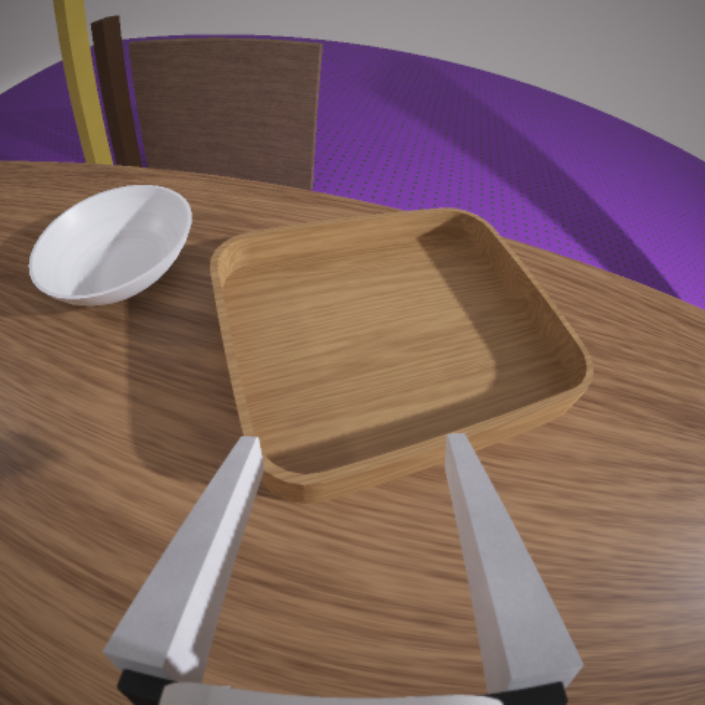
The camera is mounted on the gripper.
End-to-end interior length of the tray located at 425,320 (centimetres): 22.3
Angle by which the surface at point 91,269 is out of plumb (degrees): 88
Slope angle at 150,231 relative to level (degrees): 37
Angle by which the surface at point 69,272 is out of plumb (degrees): 51
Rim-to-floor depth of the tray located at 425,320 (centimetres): 2.7
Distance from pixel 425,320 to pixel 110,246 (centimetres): 27.7
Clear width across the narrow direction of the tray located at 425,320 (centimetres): 18.7
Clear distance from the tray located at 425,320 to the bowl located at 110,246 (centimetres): 2.5
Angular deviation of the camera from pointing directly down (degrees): 37
